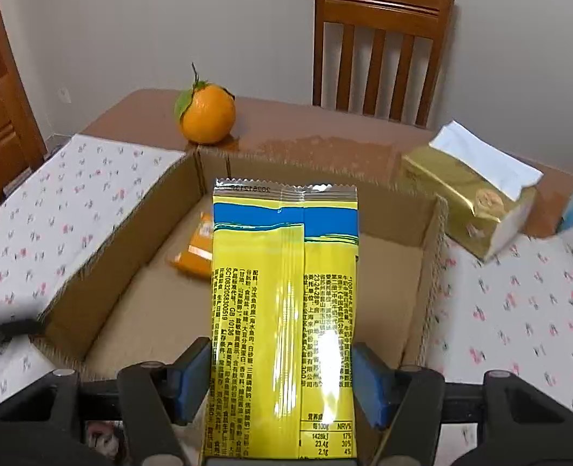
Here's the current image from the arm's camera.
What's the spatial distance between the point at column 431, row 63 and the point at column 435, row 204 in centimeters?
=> 83.1 centimetres
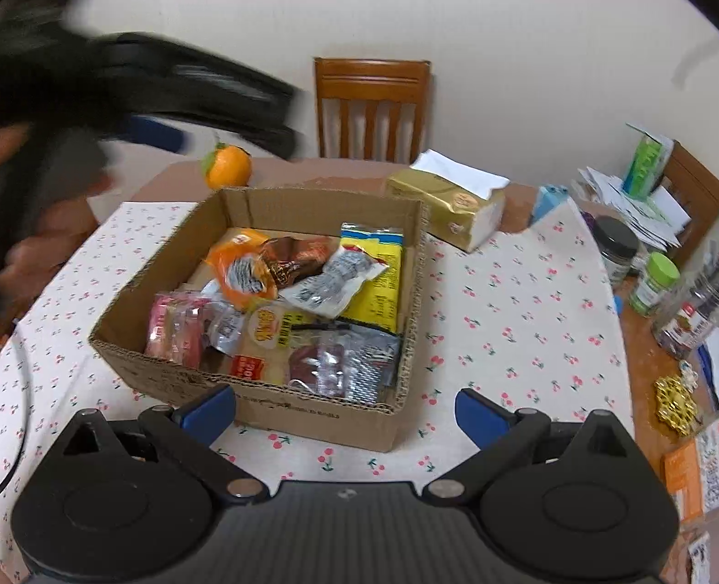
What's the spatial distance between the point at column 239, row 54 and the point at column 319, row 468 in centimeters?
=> 134.7 centimetres
